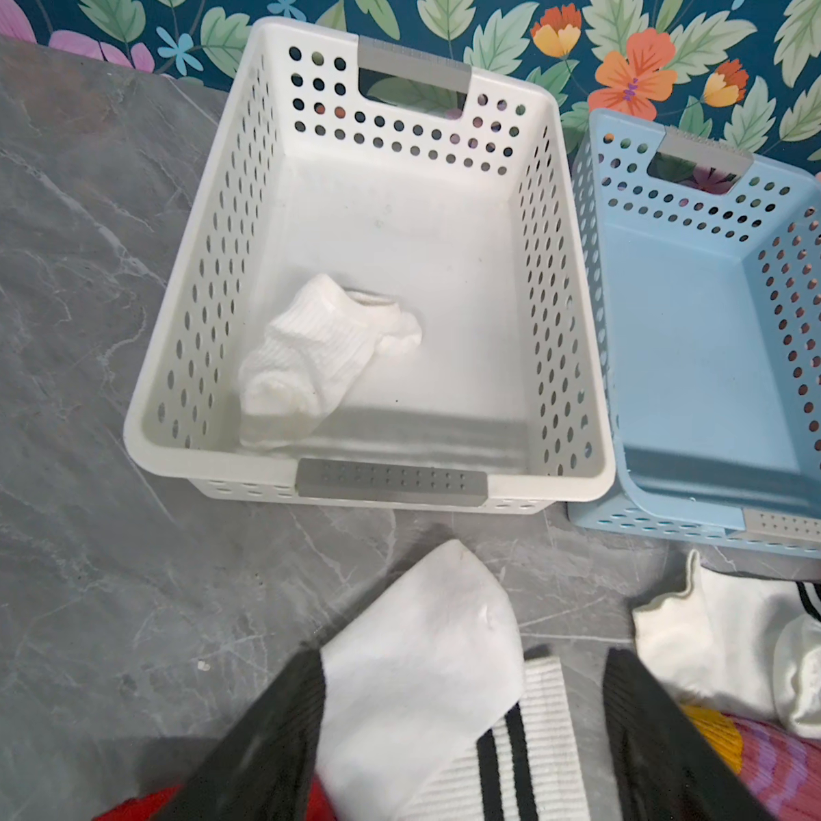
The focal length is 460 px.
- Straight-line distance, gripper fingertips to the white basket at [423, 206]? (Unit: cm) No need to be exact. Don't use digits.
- thirty-four centimetres
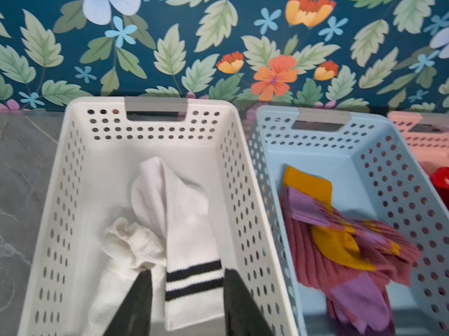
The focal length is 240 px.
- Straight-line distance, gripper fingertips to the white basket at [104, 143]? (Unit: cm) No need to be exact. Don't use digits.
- twenty-eight centimetres
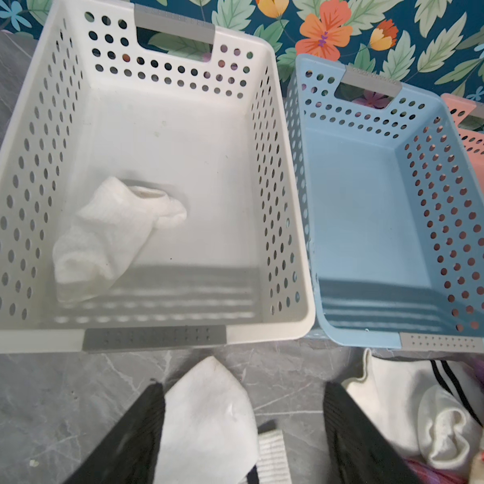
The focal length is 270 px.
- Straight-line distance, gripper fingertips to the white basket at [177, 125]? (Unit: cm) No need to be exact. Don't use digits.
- thirty centimetres
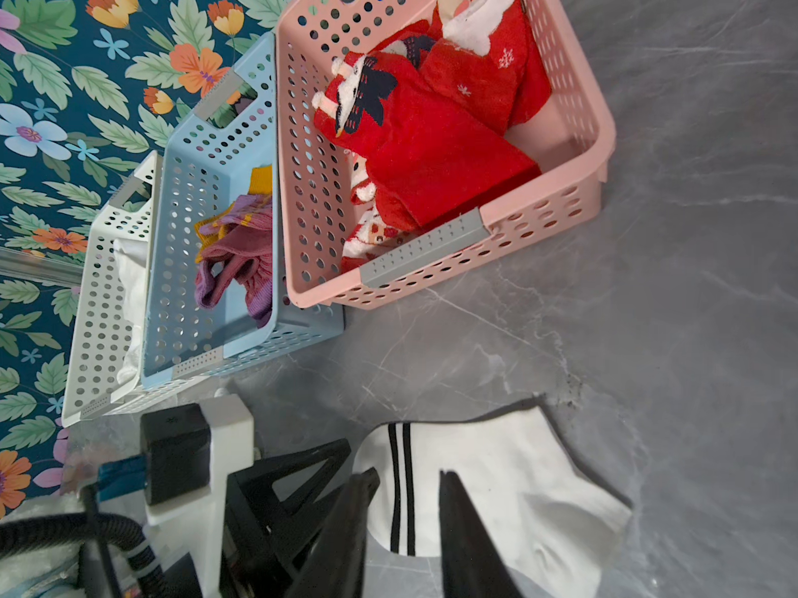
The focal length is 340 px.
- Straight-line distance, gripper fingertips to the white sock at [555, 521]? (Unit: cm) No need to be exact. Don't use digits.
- sixteen centimetres
